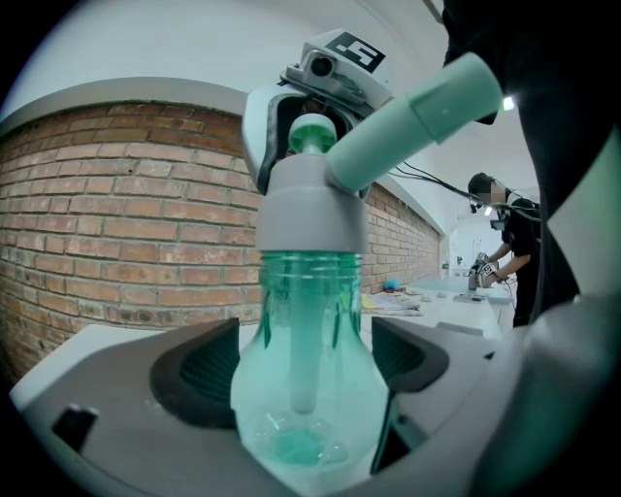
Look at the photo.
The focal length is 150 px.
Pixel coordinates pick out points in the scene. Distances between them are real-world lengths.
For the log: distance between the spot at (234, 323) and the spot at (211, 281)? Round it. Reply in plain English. 37 centimeters or so.
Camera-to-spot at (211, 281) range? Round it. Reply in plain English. Roughly 36 centimeters.
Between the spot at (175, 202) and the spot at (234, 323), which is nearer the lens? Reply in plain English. The spot at (234, 323) is nearer.
